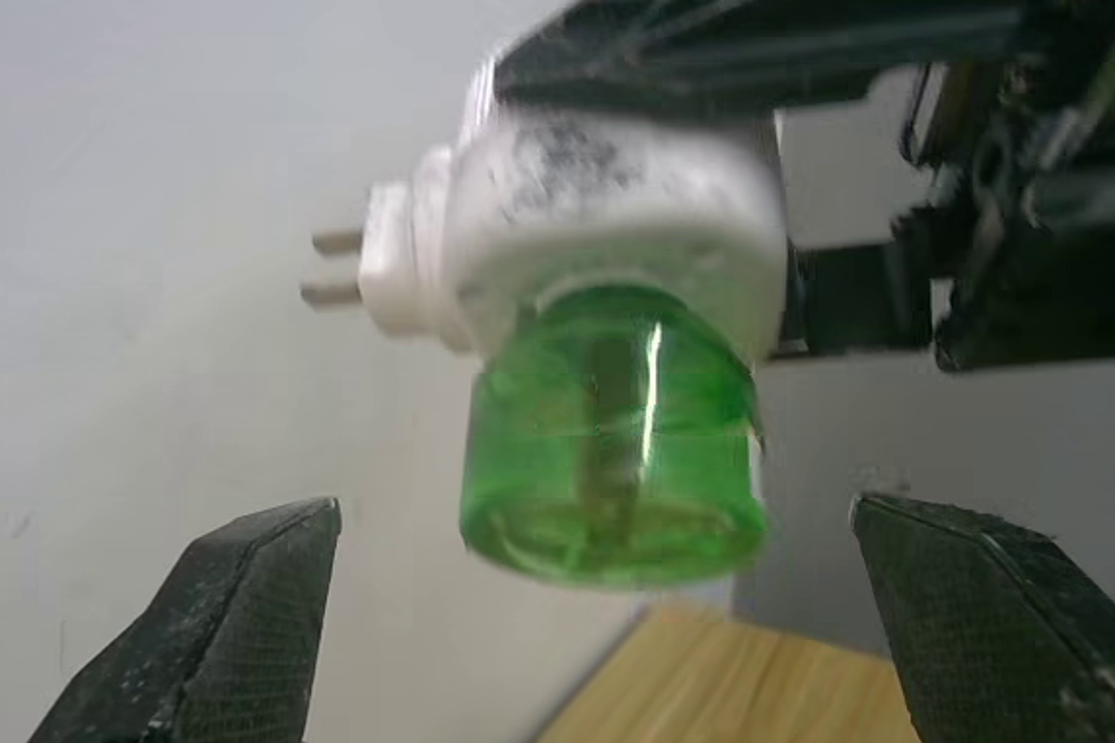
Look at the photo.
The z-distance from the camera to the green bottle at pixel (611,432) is 3.6 in.
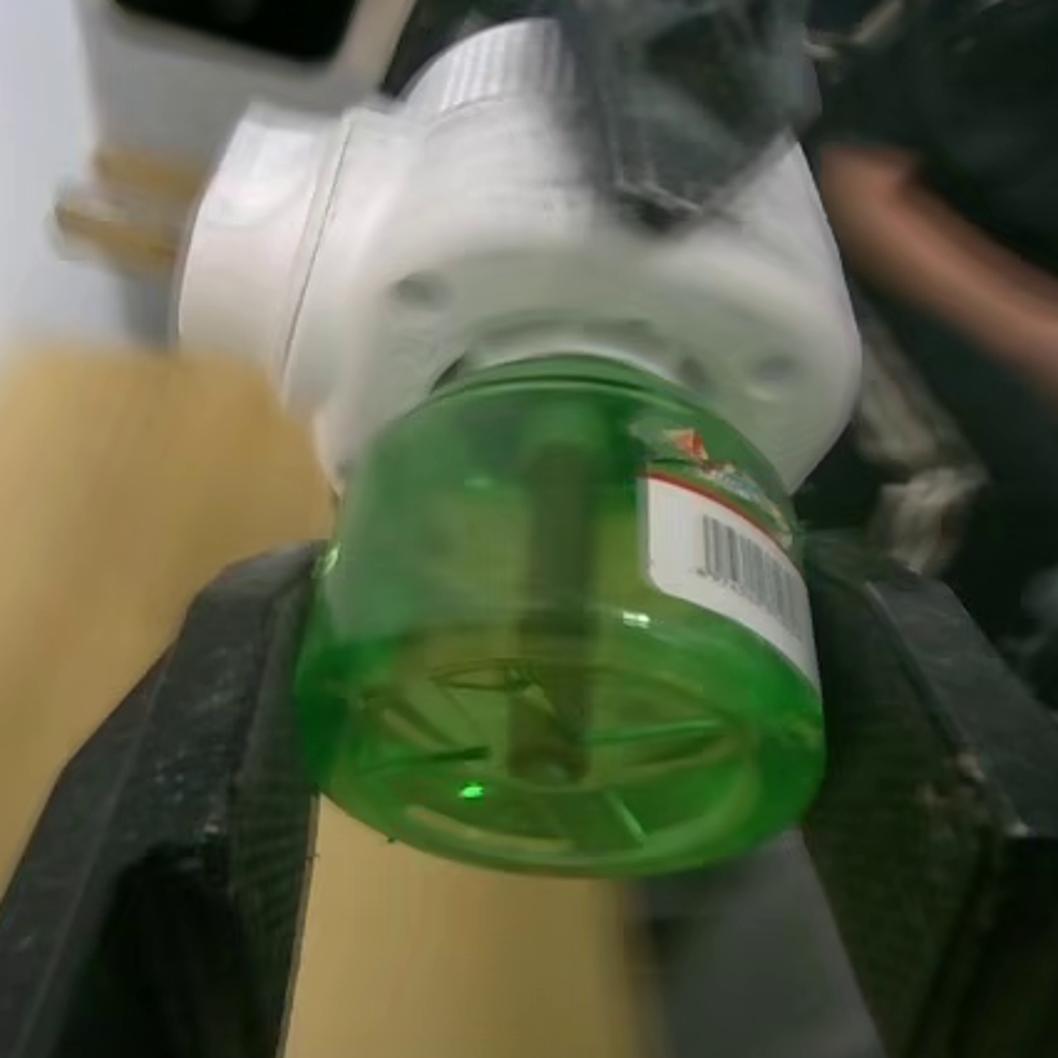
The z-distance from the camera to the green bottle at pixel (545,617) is 2.6 in.
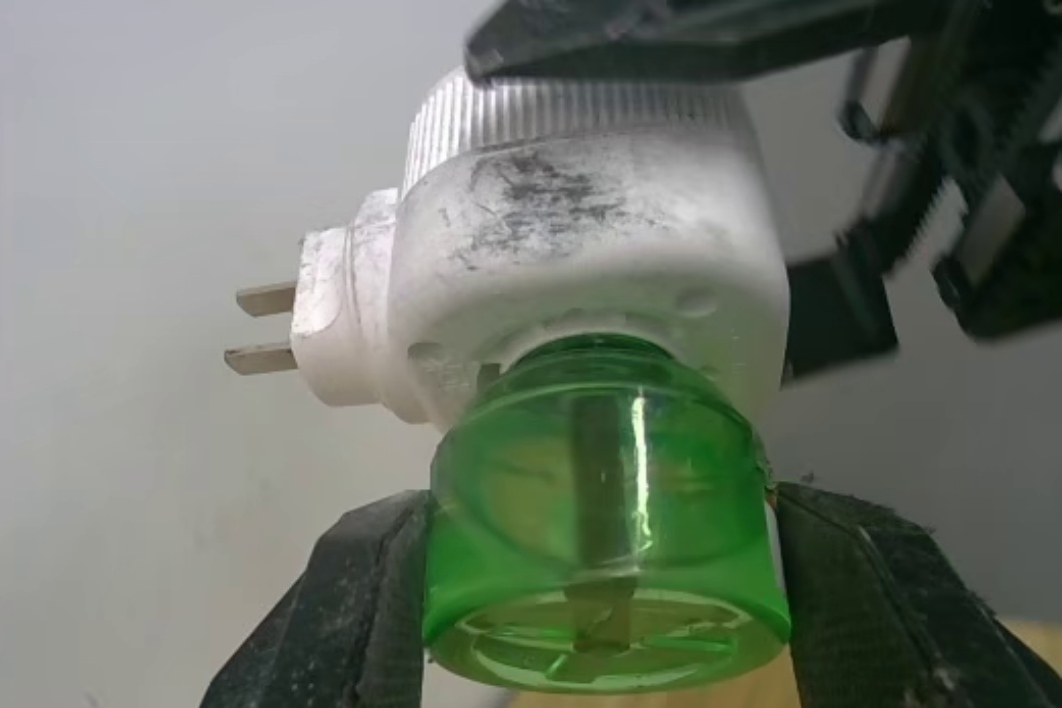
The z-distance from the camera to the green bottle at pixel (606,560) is 3.1 in.
